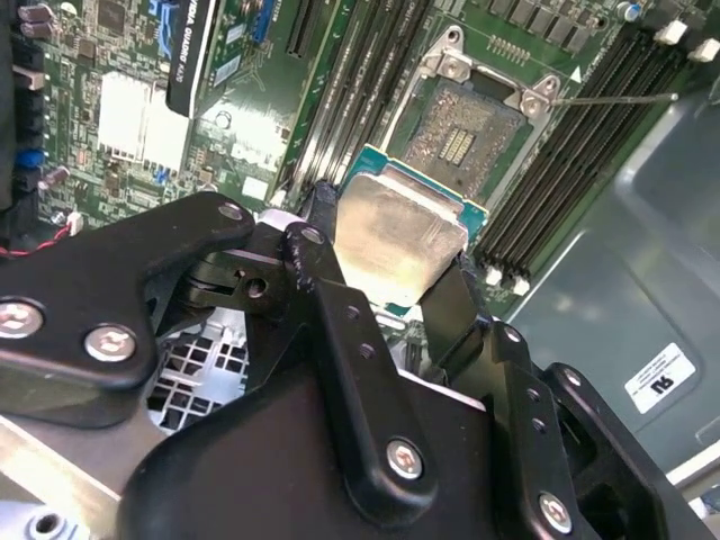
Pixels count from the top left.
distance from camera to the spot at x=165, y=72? I'd say 22 cm.
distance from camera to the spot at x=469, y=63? I'd say 21 cm.
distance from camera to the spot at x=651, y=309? I'd say 20 cm.
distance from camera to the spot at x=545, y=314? I'd say 27 cm.
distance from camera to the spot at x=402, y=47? I'd say 21 cm.
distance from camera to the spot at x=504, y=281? I'd say 27 cm.
